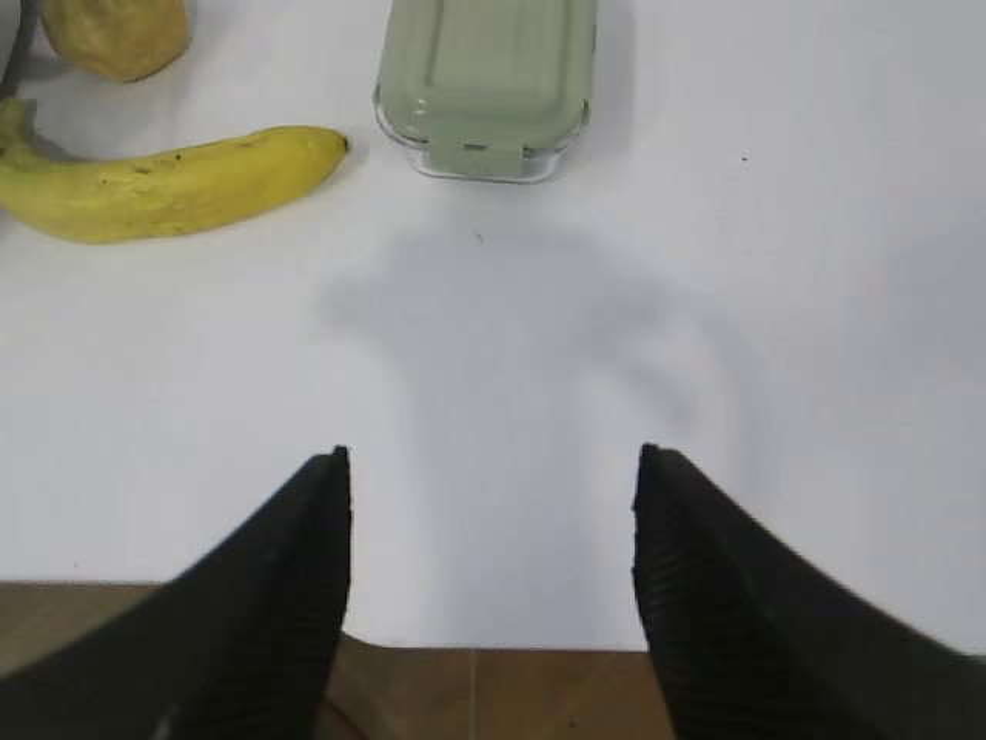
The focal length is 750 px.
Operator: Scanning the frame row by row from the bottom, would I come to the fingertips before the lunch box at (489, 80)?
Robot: Yes.
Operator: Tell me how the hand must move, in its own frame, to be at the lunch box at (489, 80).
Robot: 0.5 cm right; 3.7 cm up; 27.7 cm forward.
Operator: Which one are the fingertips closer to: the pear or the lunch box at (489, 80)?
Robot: The lunch box.
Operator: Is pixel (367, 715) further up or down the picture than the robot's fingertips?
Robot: Down.
